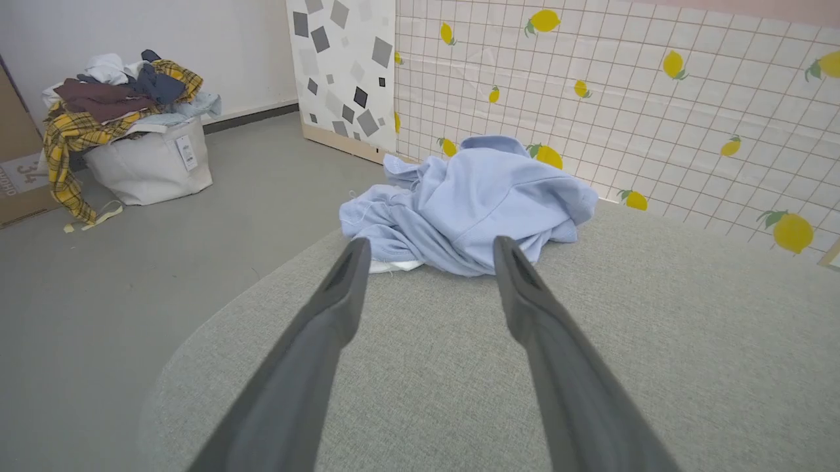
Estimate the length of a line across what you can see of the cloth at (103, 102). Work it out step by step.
Physical size ~ 10.6 cm
Opposite edges: (100, 122), (107, 84)
Size in pixels = sqrt((107 - 100)**2 + (122 - 84)**2) = 39 px
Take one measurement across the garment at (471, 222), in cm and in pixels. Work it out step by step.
Physical size ~ 12.5 cm
Opposite edges: (457, 153), (482, 273)
Size in pixels = sqrt((482 - 457)**2 + (273 - 153)**2) = 123 px
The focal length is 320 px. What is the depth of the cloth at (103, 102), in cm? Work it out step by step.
Distance = focal length * physical size / size in pixels = 320 * 10.6 / 39 = 87.0 cm
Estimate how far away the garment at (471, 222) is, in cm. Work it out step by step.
Distance = focal length * physical size / size in pixels = 320 * 12.5 / 123 = 32.5 cm
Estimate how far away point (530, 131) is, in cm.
96.3
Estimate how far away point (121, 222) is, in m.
1.01
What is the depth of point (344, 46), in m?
1.18
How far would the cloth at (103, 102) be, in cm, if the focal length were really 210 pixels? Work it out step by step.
Distance = focal length * physical size / size in pixels = 210 * 10.6 / 39 = 57.1 cm
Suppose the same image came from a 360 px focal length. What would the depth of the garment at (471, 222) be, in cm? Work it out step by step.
Distance = focal length * physical size / size in pixels = 360 * 12.5 / 123 = 36.6 cm
